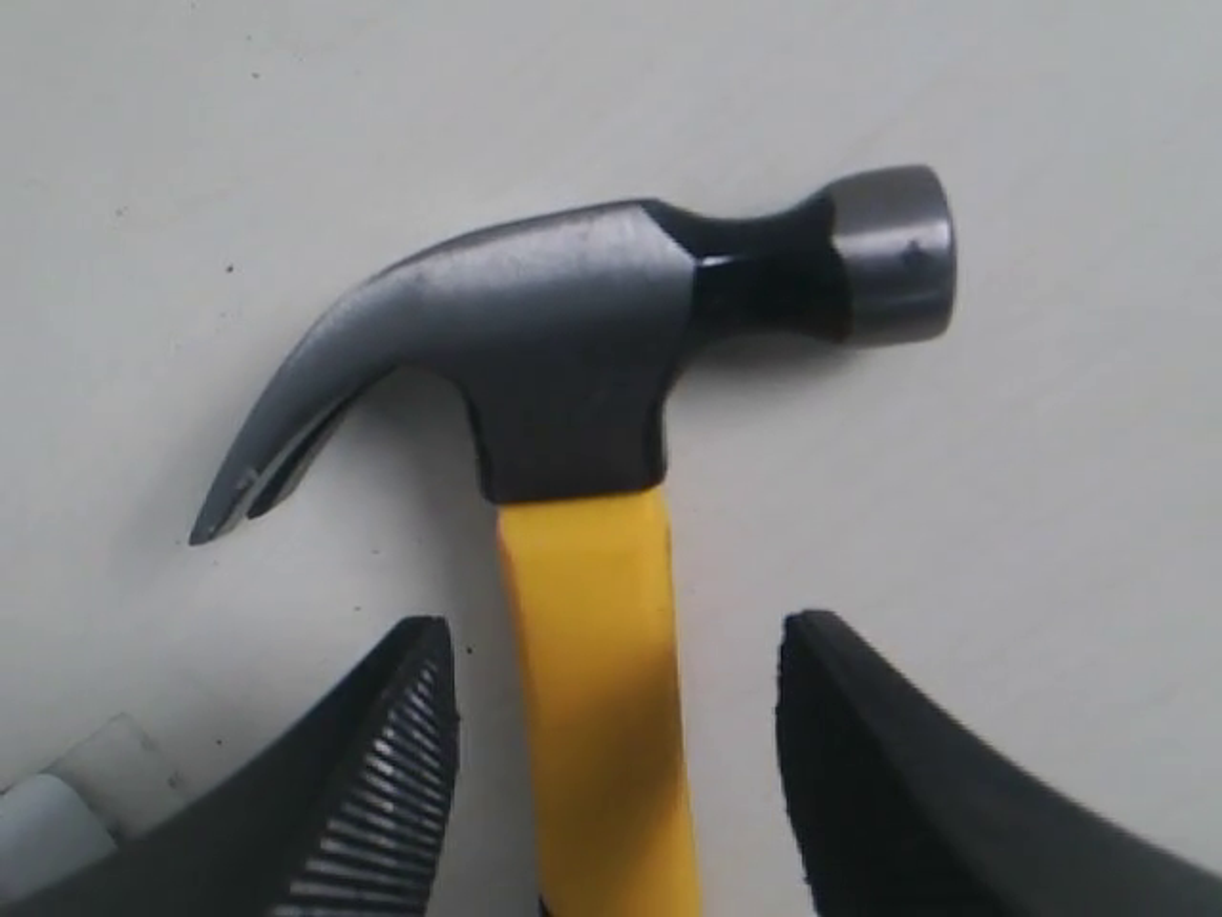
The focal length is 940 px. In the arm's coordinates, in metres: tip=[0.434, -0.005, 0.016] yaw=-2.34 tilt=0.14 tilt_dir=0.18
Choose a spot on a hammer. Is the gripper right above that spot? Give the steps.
Hammer: pixel (562, 319)
Where the gripper would land: (628, 632)
Offset right in the picture ~ -0.010 m
Offset up in the picture ~ 0.045 m
Picture right, in the arm's axes = (cos(yaw), sin(yaw)) = (cos(-2.34), sin(-2.34)) = (-0.696, -0.718)
Picture up, in the arm's axes = (-sin(yaw), cos(yaw)) = (0.718, -0.696)
Move = offset right * picture right + offset up * picture up = -0.010 * (-0.696, -0.718) + 0.045 * (0.718, -0.696) = (0.039, -0.024) m
Target = tip + move = (0.434, -0.005) + (0.039, -0.024) = (0.473, -0.029) m
Length of the move = sqrt(0.039**2 + (-0.024)**2) = 0.046 m
Lined up (within 0.02 m)? 0.046 >= 0.02, so no
